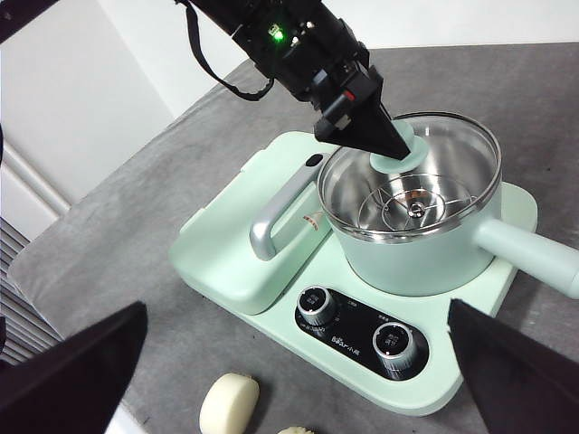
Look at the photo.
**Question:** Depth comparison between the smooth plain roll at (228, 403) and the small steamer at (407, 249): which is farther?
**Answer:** smooth plain roll

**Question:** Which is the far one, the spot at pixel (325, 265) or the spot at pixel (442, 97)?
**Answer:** spot at pixel (442, 97)

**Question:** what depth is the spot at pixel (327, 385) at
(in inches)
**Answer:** 15.8

